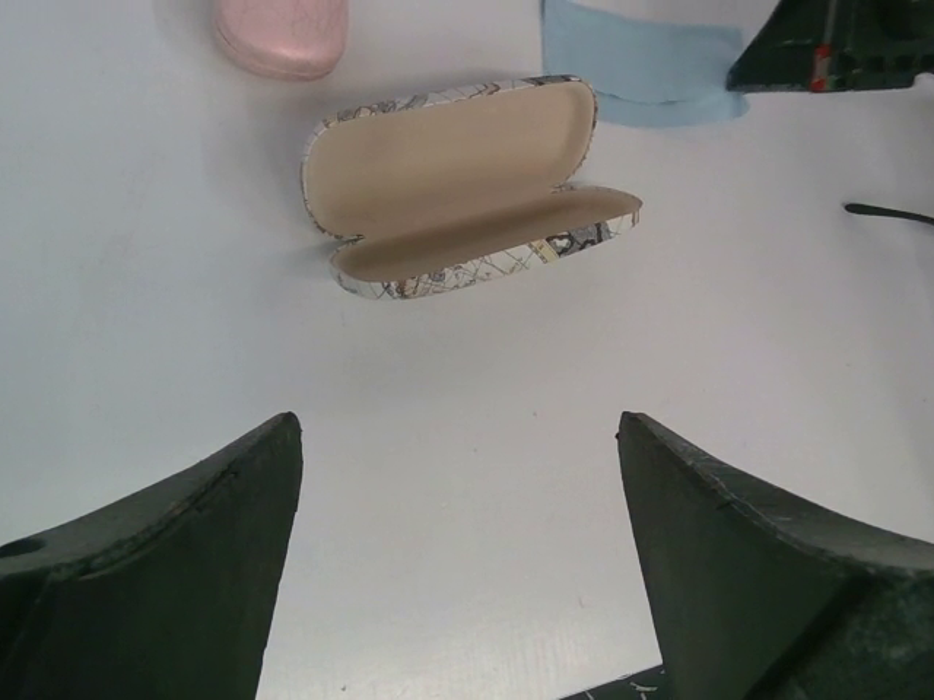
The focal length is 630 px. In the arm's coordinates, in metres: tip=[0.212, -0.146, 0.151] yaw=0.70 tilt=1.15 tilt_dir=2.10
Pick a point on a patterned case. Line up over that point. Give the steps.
Patterned case: pixel (534, 254)
Going straight down, the gripper lands at: (346, 466)
Gap right in the image: about 0.070 m
Gap up in the image: about 0.091 m
Image right, in the arm's axes = (cos(yaw), sin(yaw)) = (cos(0.70), sin(0.70)) = (0.765, 0.644)
Image up, in the arm's axes = (-sin(yaw), cos(yaw)) = (-0.644, 0.765)
Move = gap right * image right + gap up * image up = 0.070 * (0.765, 0.644) + 0.091 * (-0.644, 0.765) = (-0.005, 0.115) m
New position = tip + move = (0.212, -0.146) + (-0.005, 0.115) = (0.207, -0.031) m
Distance to move = sqrt((-0.005)^2 + 0.115^2) = 0.115 m
Already lined up (within 0.02 m)? 0.115 >= 0.02, so no
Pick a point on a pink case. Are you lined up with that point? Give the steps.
Pink case: pixel (280, 35)
Going straight down, the gripper lands at: (346, 466)
Gap right in the image: about -0.044 m
Gap up in the image: about 0.190 m
Image right, in the arm's axes = (cos(yaw), sin(yaw)) = (cos(0.70), sin(0.70)) = (0.765, 0.644)
Image up, in the arm's axes = (-sin(yaw), cos(yaw)) = (-0.644, 0.765)
Move = gap right * image right + gap up * image up = -0.044 * (0.765, 0.644) + 0.190 * (-0.644, 0.765) = (-0.156, 0.117) m
New position = tip + move = (0.212, -0.146) + (-0.156, 0.117) = (0.056, -0.029) m
Distance to move = sqrt((-0.156)^2 + 0.117^2) = 0.195 m
Lined up (within 0.02 m)? 0.195 >= 0.02, so no
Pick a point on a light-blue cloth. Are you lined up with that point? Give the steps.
Light-blue cloth: pixel (655, 64)
Going straight down, the gripper lands at: (346, 466)
Gap right in the image: about 0.188 m
Gap up in the image: about 0.260 m
Image right, in the arm's axes = (cos(yaw), sin(yaw)) = (cos(0.70), sin(0.70)) = (0.765, 0.644)
Image up, in the arm's axes = (-sin(yaw), cos(yaw)) = (-0.644, 0.765)
Move = gap right * image right + gap up * image up = 0.188 * (0.765, 0.644) + 0.260 * (-0.644, 0.765) = (-0.024, 0.320) m
New position = tip + move = (0.212, -0.146) + (-0.024, 0.320) = (0.188, 0.174) m
Distance to move = sqrt((-0.024)^2 + 0.320^2) = 0.321 m
Lined up (within 0.02 m)? 0.321 >= 0.02, so no
